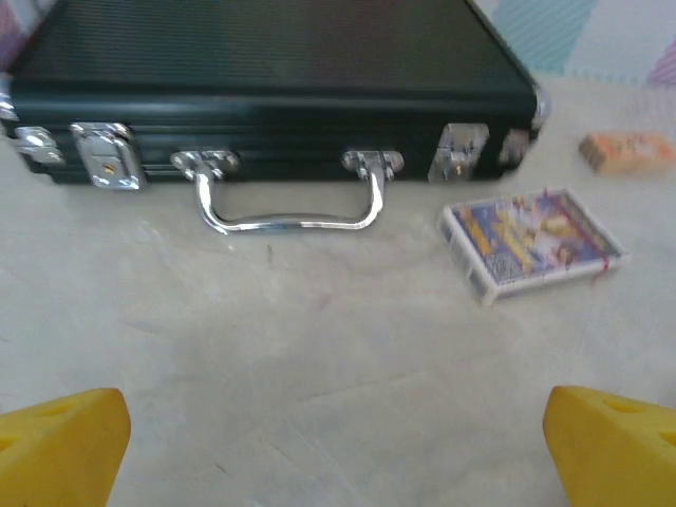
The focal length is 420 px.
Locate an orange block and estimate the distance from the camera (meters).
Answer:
(625, 151), 0.296 meters

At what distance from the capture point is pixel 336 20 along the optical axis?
0.270 m

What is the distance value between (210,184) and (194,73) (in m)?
0.058

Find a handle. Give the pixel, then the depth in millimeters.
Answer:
(290, 223), 233 millimeters

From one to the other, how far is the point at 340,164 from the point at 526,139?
11.1 centimetres

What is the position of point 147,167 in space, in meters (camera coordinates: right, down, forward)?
(-0.102, -0.049, 0.229)

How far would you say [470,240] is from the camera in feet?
0.732

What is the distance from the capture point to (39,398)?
0.561 feet

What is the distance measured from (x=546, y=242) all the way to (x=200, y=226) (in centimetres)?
19.3

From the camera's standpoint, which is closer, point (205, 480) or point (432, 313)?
point (205, 480)

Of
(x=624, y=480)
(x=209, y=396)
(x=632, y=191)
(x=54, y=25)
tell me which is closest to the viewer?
(x=624, y=480)

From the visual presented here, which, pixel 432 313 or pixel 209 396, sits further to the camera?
pixel 432 313

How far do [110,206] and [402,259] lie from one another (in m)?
0.171

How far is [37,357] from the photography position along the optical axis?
18.2 cm

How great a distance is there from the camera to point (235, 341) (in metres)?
0.195

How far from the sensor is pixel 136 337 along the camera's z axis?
0.629ft

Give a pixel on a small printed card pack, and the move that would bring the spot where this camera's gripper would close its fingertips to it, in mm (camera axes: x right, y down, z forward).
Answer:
[530,241], offset (108, -43, 133)

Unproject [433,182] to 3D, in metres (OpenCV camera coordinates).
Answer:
(0.067, -0.048, 0.274)

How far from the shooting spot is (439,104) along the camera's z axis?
221 millimetres

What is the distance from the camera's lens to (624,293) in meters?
0.232
